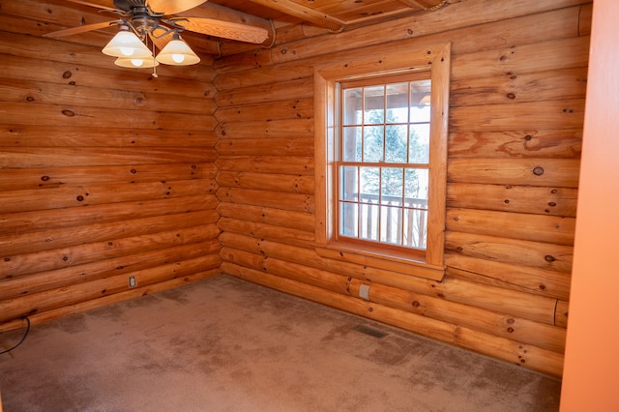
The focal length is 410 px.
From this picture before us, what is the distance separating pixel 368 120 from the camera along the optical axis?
383cm

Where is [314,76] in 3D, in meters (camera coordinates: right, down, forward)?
(0.05, -1.24, 3.99)

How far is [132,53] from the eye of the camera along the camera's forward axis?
2.24 metres

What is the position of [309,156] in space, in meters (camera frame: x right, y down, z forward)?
(0.00, -0.51, 4.22)

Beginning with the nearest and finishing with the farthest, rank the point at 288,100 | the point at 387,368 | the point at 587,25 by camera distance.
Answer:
1. the point at 587,25
2. the point at 387,368
3. the point at 288,100

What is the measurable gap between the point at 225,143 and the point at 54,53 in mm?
1940

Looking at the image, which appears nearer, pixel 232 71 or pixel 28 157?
pixel 28 157

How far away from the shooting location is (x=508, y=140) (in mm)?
2920

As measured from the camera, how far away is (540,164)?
2.80 m

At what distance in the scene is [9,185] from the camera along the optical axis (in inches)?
142

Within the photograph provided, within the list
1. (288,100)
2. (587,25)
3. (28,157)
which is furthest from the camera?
(288,100)

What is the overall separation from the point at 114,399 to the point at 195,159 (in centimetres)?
292

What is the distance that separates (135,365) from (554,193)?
323 centimetres

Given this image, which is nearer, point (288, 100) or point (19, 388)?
point (19, 388)

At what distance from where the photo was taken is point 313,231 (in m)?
4.29

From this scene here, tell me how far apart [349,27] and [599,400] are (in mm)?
3241

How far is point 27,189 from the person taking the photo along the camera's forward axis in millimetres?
3701

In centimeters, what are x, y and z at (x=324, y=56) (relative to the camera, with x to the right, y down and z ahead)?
(14, -143, 396)

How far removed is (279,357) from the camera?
3.23 meters

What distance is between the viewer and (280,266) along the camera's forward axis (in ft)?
15.2

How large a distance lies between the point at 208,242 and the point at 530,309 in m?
3.64

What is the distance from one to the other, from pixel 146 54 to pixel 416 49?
2.03m

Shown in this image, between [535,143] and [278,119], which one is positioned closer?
[535,143]
